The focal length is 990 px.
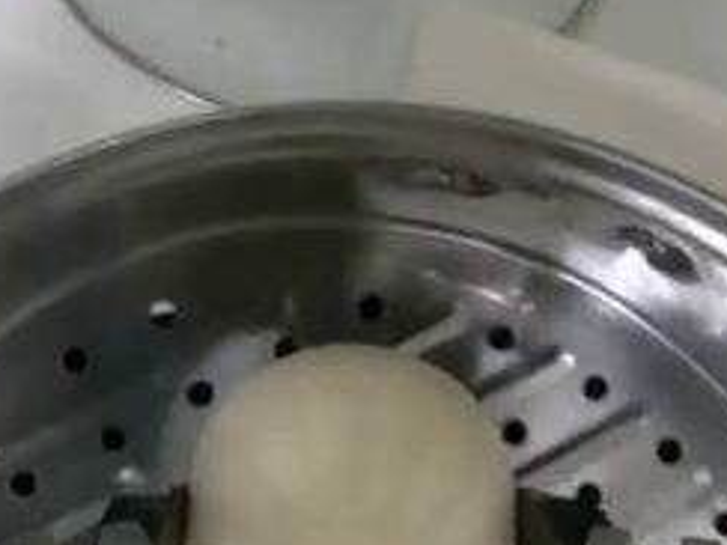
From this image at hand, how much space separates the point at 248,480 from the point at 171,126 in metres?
0.09

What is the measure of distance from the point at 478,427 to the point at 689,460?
0.06m

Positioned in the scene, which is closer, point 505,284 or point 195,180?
point 195,180

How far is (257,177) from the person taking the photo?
8.34 inches

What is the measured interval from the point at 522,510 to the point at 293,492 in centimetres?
5.4

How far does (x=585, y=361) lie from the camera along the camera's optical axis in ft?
0.83

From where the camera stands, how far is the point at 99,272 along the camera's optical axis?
239mm

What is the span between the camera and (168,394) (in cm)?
24.8

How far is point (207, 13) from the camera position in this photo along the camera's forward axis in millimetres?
428

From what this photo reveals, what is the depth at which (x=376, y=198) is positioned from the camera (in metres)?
0.23

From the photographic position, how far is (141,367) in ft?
0.81

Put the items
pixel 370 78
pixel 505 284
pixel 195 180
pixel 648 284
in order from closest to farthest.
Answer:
pixel 195 180
pixel 648 284
pixel 505 284
pixel 370 78

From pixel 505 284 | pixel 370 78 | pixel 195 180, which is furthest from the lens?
pixel 370 78

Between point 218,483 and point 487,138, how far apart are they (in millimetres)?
104

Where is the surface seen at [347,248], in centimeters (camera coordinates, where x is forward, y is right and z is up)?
(25.0, -0.5, 0.6)

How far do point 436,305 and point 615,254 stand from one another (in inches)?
1.90

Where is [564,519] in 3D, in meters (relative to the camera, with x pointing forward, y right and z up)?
(0.217, 0.043, -0.054)

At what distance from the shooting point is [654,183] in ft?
0.66

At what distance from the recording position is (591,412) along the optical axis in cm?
25.3

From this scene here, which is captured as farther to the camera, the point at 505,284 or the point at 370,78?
the point at 370,78

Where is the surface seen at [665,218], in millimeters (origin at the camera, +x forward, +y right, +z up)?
(203, 60, 11)

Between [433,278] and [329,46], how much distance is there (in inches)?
8.13
